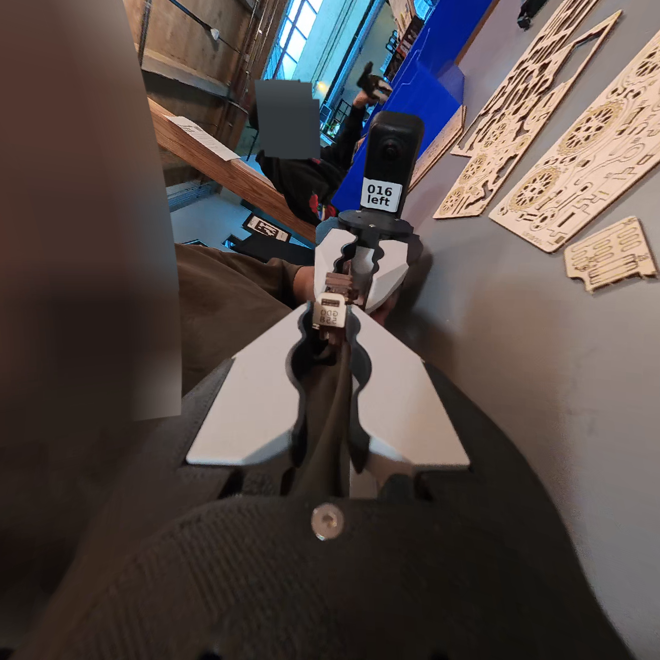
the grey table located at <535, 356> range from camera (metres):
0.138
distance camera to the spot at pixel <388, 135> (metres):
0.228
the wooden rail located at <221, 168> vs the pale plate located at <330, 314> nearer:
pale plate
closer one (the spot at pixel <212, 72>, the spot at pixel <612, 364>):
spot at pixel <612, 364>
